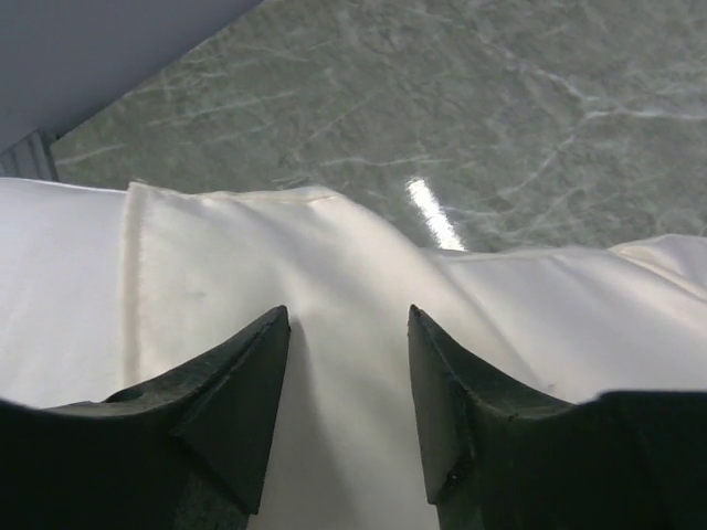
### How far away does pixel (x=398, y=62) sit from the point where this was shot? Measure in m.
About 0.449 m.

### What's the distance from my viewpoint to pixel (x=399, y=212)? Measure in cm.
I'd say 42.1 cm.

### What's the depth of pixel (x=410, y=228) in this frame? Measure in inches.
It's about 16.3 in away.

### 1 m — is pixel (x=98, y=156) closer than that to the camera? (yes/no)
Yes.

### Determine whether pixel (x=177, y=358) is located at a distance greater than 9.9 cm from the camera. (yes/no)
Yes.

